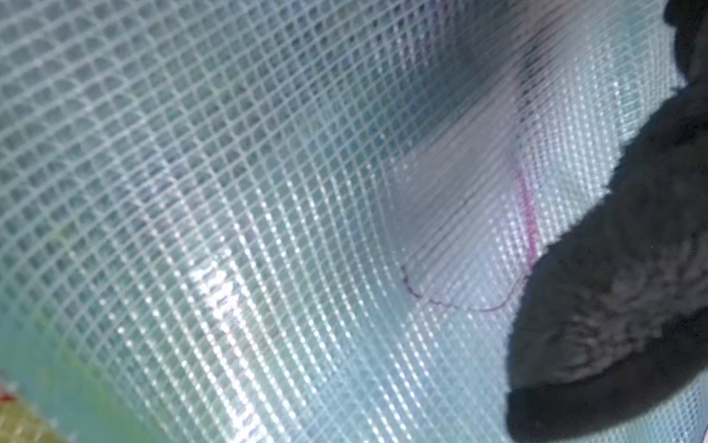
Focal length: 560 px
1. Is the surface at (402, 347) set back farther from the camera than the surface at (134, 135)? True or false?
True.
2. The surface at (299, 138) closer than the surface at (580, 23)? True or false?
True.
3. Which of the surface at (509, 215) or the surface at (371, 309) is the shorter distance from the camera?
The surface at (371, 309).
